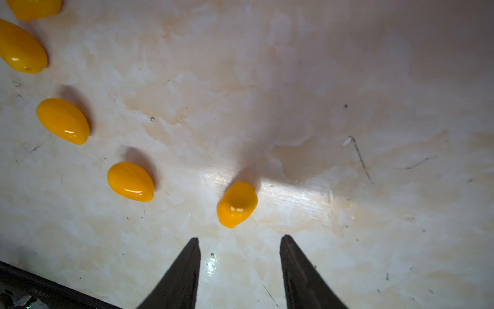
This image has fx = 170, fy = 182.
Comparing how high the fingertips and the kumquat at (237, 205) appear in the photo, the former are lower.
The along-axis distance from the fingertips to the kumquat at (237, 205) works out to 2.7 centimetres.
